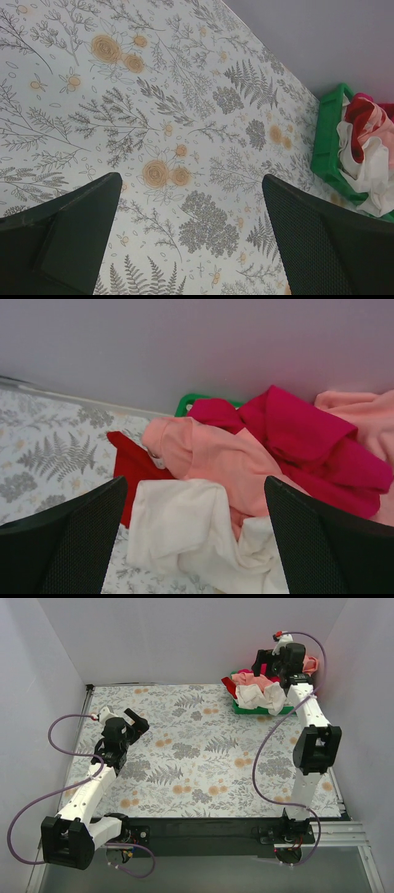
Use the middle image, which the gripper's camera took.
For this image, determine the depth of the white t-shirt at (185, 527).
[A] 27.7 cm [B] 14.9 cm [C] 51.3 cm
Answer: [A] 27.7 cm
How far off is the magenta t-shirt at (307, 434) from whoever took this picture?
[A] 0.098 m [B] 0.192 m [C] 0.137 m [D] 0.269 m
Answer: [D] 0.269 m
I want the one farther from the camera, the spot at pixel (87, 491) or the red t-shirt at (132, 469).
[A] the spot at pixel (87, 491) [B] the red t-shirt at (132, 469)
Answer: [A] the spot at pixel (87, 491)
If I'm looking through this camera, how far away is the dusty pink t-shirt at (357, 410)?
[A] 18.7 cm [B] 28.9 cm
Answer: [B] 28.9 cm
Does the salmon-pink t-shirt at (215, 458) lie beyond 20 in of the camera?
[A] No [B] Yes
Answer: [A] No
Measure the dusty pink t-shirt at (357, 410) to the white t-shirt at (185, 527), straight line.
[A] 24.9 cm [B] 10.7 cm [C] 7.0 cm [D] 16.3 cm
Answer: [A] 24.9 cm
